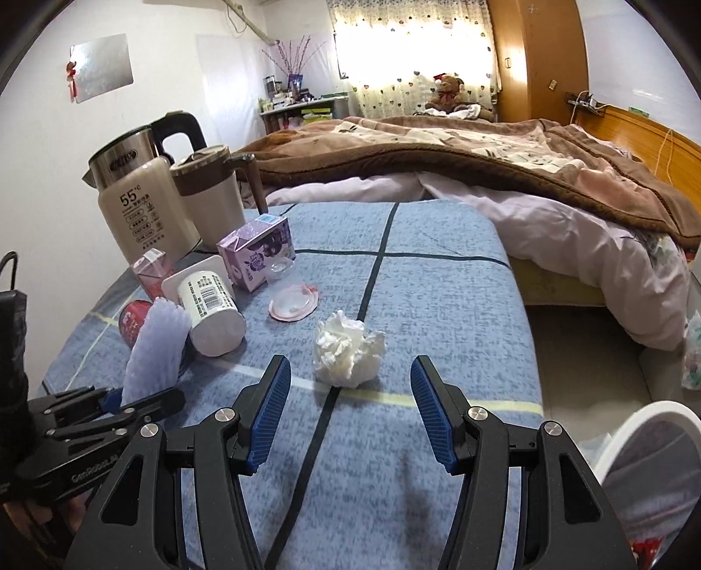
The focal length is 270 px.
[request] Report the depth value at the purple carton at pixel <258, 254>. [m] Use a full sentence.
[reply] The range from the camera to the purple carton at pixel <258, 254> is 0.249 m.
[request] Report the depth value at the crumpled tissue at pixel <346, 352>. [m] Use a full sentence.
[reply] The range from the camera to the crumpled tissue at pixel <346, 352> is 0.153 m.
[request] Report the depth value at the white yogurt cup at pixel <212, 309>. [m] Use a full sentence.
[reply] The range from the camera to the white yogurt cup at pixel <212, 309> is 0.178 m.
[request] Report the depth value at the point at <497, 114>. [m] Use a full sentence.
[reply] The range from the camera to the point at <497, 114> is 1.799 m.
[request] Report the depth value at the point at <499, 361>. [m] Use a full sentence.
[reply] The range from the camera to the point at <499, 361> is 0.163 m.
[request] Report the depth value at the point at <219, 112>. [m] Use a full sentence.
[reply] The range from the camera to the point at <219, 112> is 1.486 m.
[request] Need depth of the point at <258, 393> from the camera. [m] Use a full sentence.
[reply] The point at <258, 393> has a depth from the camera of 0.089 m.
